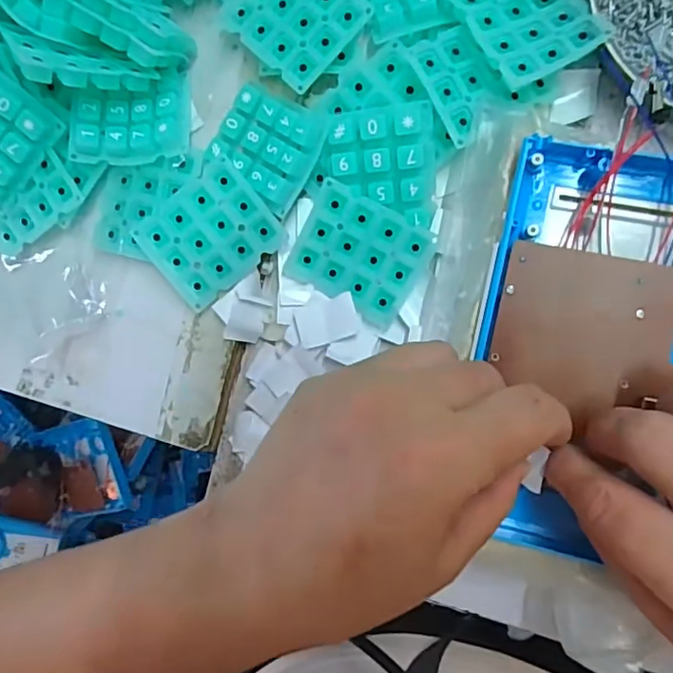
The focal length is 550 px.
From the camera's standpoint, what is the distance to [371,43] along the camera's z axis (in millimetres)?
257

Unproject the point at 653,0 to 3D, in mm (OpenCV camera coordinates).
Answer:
(137, -145, 240)

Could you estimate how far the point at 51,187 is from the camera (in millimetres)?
273

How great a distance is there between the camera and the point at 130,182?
0.279 meters

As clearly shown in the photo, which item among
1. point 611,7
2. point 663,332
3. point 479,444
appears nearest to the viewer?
point 479,444

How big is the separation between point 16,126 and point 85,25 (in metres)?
0.057

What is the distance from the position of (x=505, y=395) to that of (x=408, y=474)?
4.3 centimetres

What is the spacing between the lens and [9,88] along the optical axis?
0.830 ft

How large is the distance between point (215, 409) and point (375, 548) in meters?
0.139

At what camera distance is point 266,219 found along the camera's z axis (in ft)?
0.865

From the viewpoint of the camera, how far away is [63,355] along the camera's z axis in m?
0.294

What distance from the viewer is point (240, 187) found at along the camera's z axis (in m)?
0.261

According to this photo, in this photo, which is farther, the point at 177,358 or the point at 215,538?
the point at 177,358

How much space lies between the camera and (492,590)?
0.267 meters

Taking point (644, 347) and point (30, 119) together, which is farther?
point (30, 119)

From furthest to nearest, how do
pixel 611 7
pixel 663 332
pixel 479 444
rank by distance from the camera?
pixel 611 7 > pixel 663 332 > pixel 479 444

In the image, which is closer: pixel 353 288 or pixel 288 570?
pixel 288 570

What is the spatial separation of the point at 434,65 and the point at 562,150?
0.225ft

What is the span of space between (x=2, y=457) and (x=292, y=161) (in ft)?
2.625

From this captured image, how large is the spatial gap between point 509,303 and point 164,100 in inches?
7.46

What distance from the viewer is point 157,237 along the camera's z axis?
26.7cm

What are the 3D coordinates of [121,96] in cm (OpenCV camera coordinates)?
(-10.6, -11.9, 27.4)

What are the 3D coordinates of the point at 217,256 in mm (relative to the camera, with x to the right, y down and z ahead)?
(-58, -39, 269)
